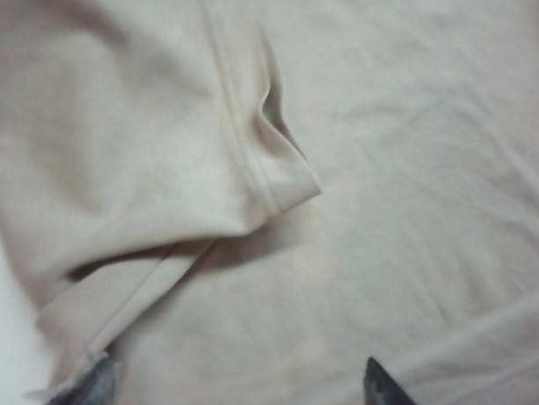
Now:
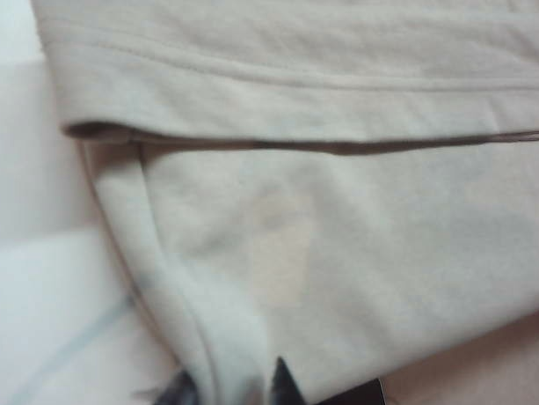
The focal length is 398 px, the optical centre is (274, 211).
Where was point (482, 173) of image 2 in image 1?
out of view
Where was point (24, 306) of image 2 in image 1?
out of view
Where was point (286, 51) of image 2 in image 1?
out of view
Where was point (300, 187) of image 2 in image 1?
out of view
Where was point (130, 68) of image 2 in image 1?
out of view
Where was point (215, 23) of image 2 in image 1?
out of view
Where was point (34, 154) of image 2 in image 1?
out of view
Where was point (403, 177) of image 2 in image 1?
out of view
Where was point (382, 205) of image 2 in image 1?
out of view
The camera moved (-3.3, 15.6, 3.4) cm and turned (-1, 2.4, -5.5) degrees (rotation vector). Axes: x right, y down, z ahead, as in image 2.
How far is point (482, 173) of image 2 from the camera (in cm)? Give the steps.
In image 1: out of view, so can't triangulate
Depth by eye ≈ 17.0 cm
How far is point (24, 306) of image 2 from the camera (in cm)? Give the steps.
In image 1: out of view, so can't triangulate
Depth by eye ≈ 11.2 cm
